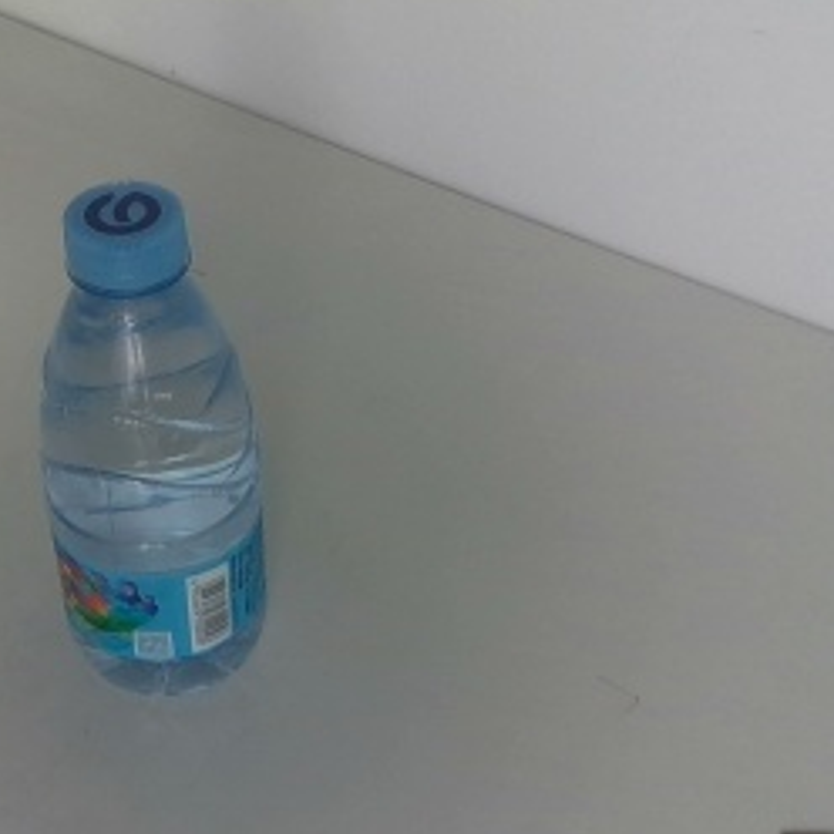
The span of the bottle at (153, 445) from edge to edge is 5.8 cm.
